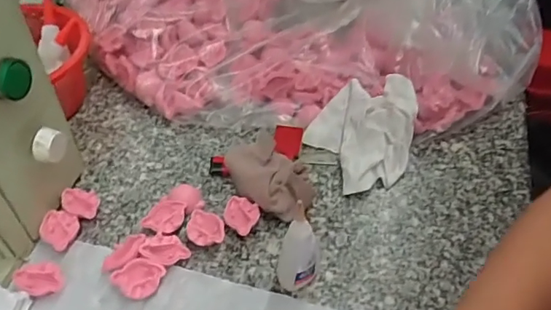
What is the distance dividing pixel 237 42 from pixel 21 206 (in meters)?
0.27

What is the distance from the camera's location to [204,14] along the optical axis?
0.55 m

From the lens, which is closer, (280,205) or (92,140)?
(280,205)

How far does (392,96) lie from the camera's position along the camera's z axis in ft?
1.55

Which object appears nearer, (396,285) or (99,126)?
(396,285)

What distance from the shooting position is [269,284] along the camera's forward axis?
394 mm

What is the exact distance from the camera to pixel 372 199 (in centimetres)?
45.3

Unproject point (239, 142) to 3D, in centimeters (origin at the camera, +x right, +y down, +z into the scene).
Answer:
(-3.5, -1.2, 50.0)

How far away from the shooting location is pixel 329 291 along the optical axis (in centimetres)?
39.2

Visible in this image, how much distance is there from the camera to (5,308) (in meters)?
0.36

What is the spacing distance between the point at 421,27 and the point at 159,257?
31.7cm

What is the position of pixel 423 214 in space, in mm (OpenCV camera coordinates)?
(126, 51, 442)

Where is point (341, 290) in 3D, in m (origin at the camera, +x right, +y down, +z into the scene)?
(0.050, 0.103, 0.392)

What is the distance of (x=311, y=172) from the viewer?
474mm

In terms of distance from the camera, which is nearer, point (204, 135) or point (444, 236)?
point (444, 236)

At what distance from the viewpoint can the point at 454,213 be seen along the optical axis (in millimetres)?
442

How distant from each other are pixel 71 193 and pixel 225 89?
169 mm

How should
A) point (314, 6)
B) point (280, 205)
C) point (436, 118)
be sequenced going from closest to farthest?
point (280, 205), point (436, 118), point (314, 6)

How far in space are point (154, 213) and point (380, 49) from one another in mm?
291

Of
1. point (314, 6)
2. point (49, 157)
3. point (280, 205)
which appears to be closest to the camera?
point (49, 157)

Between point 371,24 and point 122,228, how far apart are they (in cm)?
32.6

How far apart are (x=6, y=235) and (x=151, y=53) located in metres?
0.23

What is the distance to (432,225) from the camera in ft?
1.42
